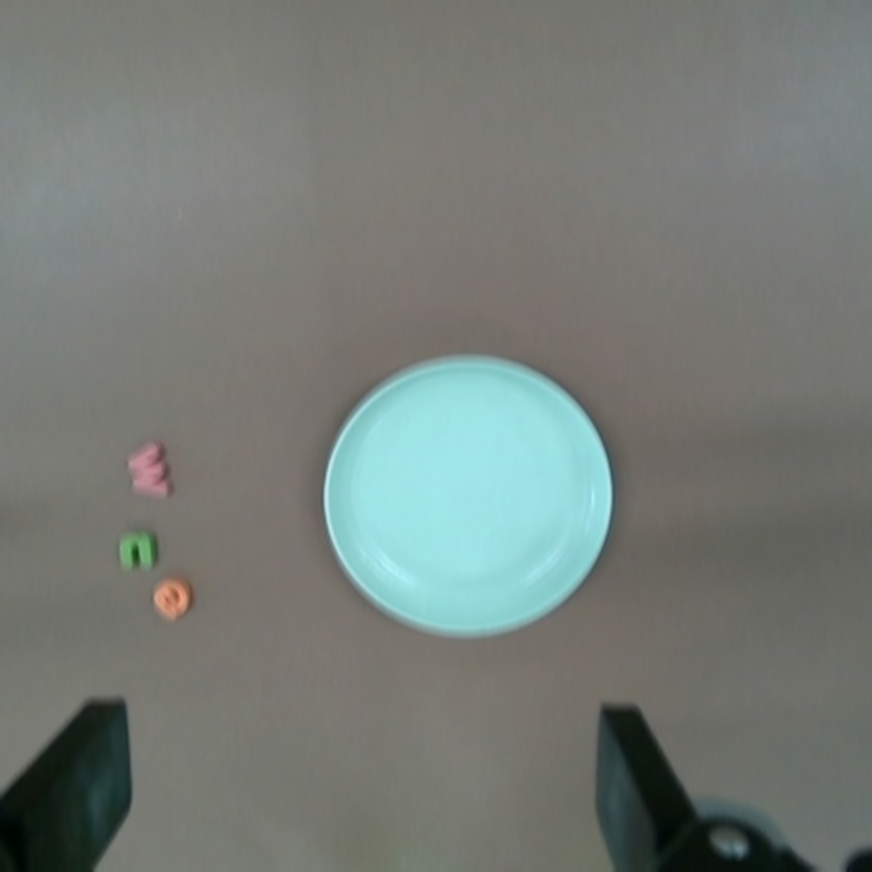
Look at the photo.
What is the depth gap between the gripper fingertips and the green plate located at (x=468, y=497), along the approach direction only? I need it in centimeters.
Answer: 40.6 centimeters
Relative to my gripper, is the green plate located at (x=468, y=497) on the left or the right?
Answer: Right
